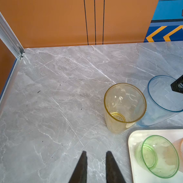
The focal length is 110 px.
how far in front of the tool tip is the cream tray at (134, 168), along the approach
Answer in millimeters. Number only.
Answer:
108
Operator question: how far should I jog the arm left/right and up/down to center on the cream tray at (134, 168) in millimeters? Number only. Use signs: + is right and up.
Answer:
(100, -193)
